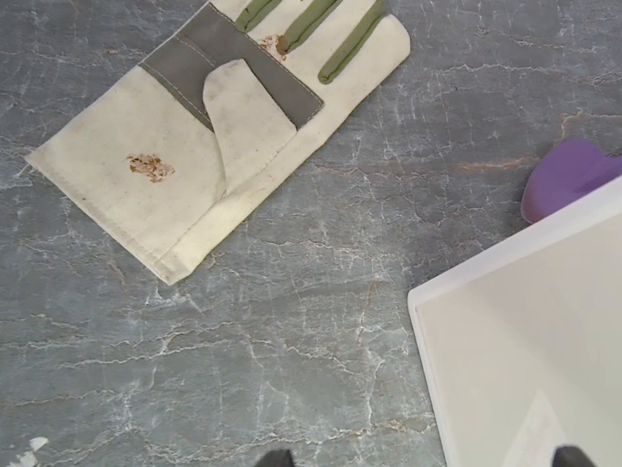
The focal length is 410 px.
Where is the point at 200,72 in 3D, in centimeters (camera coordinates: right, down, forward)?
(-7.7, -11.1, 33.7)

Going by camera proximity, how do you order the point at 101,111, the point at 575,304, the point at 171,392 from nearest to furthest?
the point at 575,304, the point at 171,392, the point at 101,111

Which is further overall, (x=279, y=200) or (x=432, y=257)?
(x=279, y=200)

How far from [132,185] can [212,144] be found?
0.190 ft

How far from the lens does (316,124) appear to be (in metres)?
0.32

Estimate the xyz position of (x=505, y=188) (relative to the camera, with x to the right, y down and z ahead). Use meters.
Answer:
(0.154, -0.034, 0.302)

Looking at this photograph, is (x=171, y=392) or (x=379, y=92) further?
(x=379, y=92)

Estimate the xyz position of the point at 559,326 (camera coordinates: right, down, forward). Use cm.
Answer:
(10.0, 3.6, 14.9)

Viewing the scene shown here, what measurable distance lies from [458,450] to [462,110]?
23.9cm

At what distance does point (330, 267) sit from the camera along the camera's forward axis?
29.8cm

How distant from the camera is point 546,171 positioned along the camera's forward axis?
28.8 centimetres

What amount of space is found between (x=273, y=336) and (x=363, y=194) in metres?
0.11

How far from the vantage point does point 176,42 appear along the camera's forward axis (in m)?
0.35

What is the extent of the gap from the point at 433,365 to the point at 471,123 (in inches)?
7.20

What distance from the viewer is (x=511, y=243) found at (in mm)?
169

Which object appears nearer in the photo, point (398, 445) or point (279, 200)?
point (398, 445)

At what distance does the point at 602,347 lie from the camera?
0.13 m

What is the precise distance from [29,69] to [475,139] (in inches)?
13.02

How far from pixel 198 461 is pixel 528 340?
21.2cm

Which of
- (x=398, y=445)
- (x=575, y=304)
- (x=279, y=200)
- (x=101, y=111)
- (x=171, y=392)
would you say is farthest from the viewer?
(x=101, y=111)

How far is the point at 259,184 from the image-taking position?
12.15 inches

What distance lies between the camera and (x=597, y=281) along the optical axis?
12.8 centimetres

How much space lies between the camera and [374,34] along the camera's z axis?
0.33 metres
